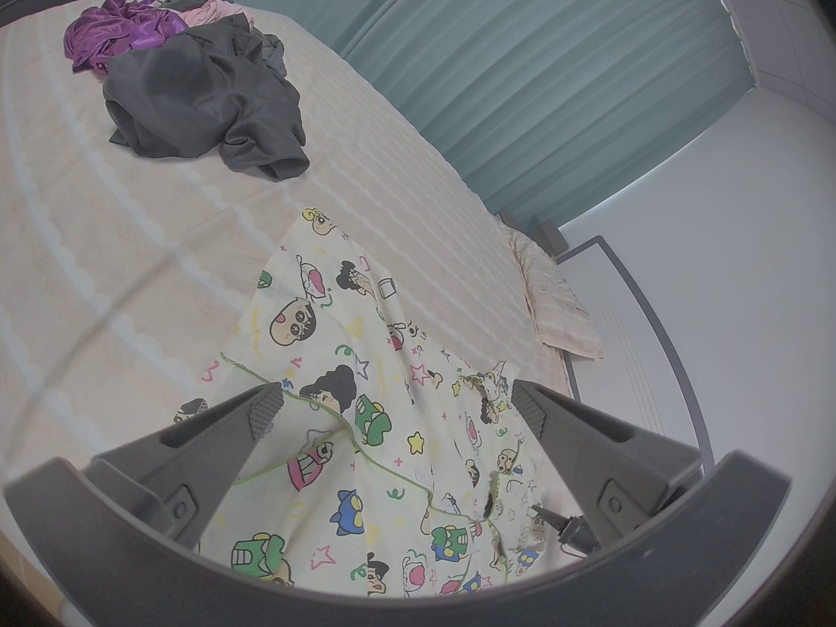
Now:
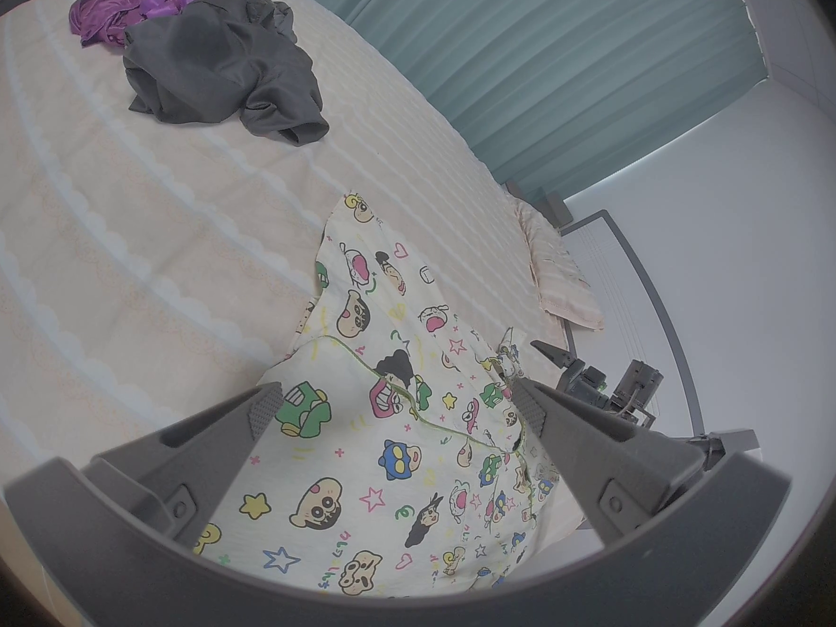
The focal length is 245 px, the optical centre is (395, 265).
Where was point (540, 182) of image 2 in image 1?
[534, 210]
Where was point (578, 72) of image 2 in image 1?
[568, 100]
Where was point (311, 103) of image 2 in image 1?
[291, 138]
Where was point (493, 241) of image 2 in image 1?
[485, 274]
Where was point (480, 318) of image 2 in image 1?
[471, 358]
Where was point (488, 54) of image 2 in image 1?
[479, 86]
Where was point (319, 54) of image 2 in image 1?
[309, 88]
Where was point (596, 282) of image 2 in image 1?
[594, 309]
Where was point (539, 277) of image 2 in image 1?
[535, 309]
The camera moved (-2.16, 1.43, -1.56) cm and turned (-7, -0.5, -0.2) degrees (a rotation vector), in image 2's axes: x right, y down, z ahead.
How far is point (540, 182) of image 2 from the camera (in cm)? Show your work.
Match in image 1: (534, 210)
Lens distortion: too large to triangulate
Depth by eye ≈ 147.4 cm
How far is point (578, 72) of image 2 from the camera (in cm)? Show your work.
Match in image 1: (568, 100)
Lens distortion: too large to triangulate
Depth by eye ≈ 90.3 cm
